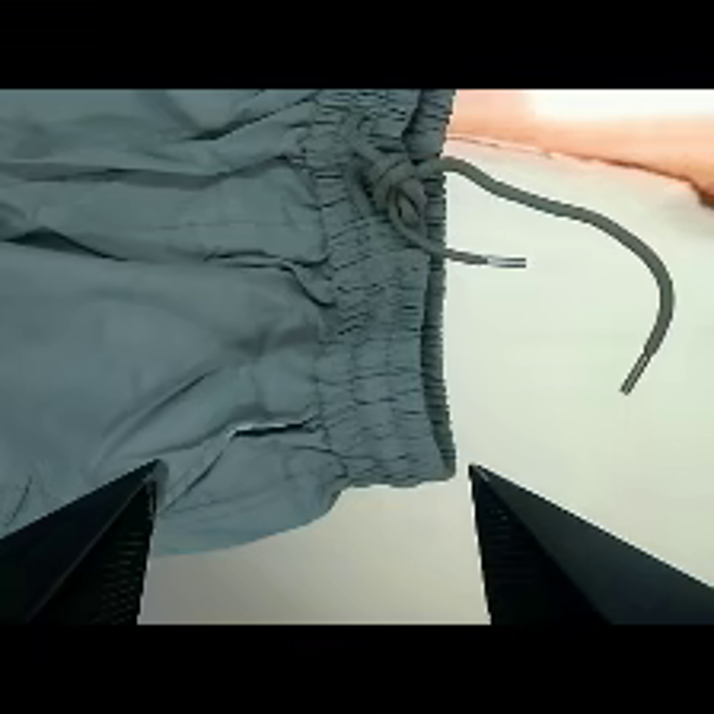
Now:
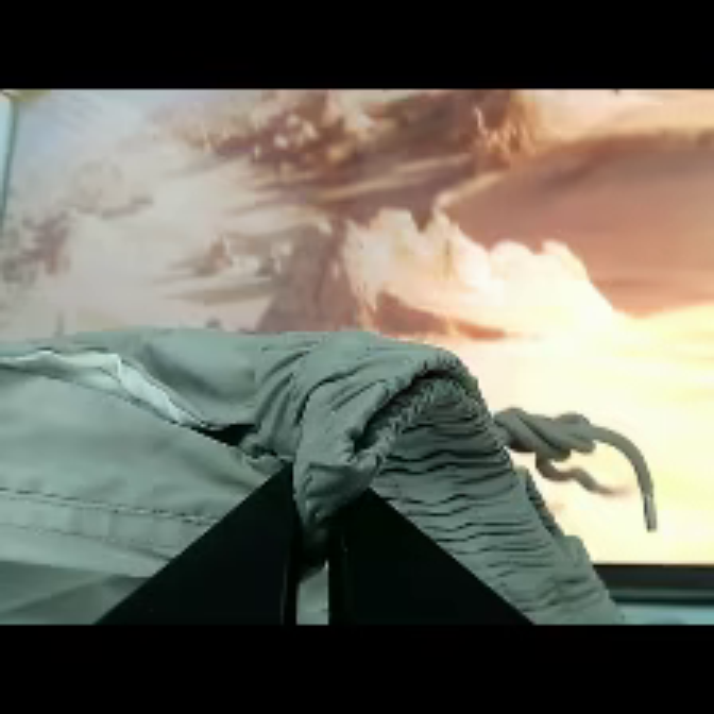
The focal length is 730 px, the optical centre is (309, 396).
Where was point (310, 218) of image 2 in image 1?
out of view
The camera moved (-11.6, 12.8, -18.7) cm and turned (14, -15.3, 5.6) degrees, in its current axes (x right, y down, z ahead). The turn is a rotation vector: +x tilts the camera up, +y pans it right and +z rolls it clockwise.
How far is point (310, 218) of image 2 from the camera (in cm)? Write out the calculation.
Match in image 1: out of view, so can't triangulate
Depth by eye ~ 71.2 cm
